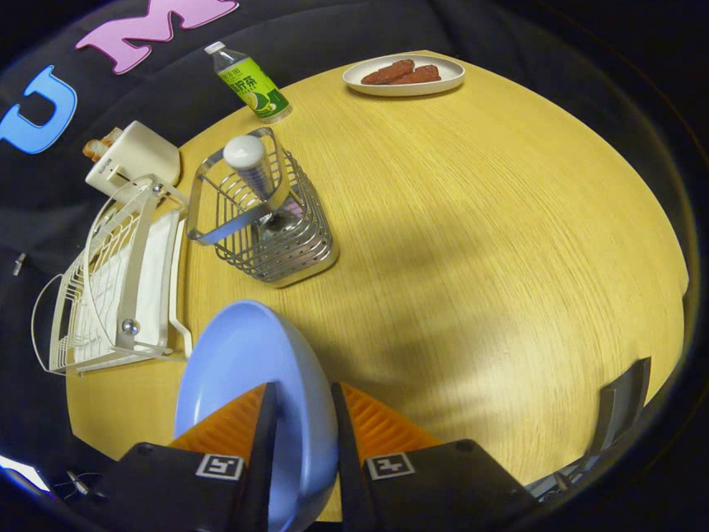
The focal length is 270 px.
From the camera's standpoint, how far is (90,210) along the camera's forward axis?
555 mm

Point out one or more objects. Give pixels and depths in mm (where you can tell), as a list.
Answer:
- white wire dish rack (115, 284)
- green-labelled drink bottle (251, 82): 288 mm
- wooden table (498, 247): 177 mm
- spoon (254, 169)
- white oval dish (403, 76)
- metal wire basket (268, 222)

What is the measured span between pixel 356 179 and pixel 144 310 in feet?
0.985

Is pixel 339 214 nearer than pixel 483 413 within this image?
No

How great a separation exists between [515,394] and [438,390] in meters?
0.053

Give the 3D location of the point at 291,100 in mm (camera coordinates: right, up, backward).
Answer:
(-97, 355, -399)

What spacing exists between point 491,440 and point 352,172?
0.916 feet

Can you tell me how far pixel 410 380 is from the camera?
0.154 m

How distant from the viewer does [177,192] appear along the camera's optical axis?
28.8cm

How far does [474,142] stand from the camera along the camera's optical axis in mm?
230

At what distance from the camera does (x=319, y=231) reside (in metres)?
0.182

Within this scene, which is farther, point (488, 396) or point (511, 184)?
point (511, 184)

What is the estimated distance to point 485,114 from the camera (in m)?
0.248

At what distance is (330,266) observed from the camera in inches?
8.37

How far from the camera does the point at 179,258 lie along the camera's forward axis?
0.250m

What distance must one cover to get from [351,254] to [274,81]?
2.038ft

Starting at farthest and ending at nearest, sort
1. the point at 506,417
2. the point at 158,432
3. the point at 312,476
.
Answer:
the point at 158,432 → the point at 506,417 → the point at 312,476

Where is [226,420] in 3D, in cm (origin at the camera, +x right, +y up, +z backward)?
(-5.1, -7.5, -8.6)
